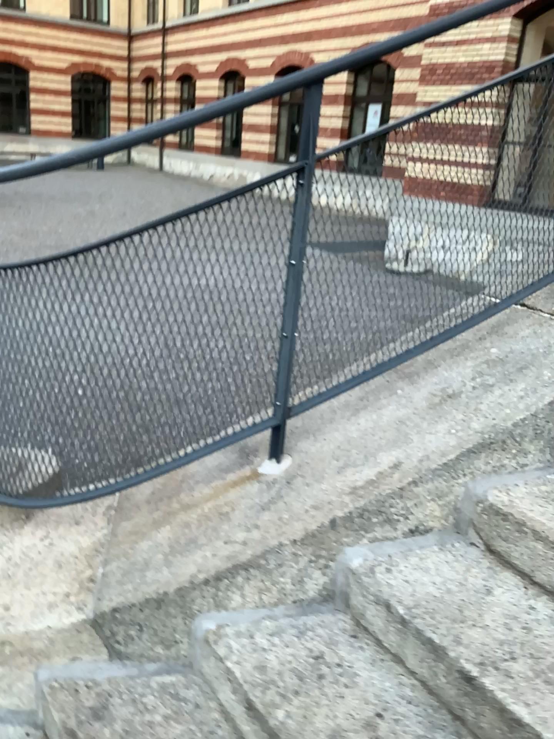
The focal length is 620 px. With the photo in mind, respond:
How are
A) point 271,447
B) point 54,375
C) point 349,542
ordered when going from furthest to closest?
1. point 271,447
2. point 54,375
3. point 349,542

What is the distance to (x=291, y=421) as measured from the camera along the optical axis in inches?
72.1

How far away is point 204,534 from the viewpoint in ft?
5.00

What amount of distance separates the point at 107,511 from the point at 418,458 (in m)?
0.87

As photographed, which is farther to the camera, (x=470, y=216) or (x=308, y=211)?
(x=470, y=216)

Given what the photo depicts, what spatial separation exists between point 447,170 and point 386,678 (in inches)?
47.4

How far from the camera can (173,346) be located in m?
1.56

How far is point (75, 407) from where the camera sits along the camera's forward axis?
1.61 meters

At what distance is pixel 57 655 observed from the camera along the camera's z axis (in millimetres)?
1423

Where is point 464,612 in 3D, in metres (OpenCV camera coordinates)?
(0.40, 0.54, 1.33)

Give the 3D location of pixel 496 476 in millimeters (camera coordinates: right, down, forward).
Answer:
(563, 293, 1581)

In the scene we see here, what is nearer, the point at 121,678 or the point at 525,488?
the point at 121,678

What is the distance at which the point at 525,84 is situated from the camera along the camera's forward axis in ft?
5.18

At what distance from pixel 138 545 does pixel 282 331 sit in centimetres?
65

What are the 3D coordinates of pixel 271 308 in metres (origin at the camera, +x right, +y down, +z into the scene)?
(-0.01, -0.13, 1.56)

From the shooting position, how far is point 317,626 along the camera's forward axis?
1.42 meters

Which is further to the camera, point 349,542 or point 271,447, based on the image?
point 271,447

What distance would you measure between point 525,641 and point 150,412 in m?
1.00

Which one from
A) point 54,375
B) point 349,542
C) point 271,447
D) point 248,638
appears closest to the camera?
point 248,638

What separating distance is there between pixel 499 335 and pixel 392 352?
1.23 ft

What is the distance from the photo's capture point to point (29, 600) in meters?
1.48

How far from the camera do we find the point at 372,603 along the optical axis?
140 centimetres

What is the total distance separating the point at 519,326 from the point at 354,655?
1.10m
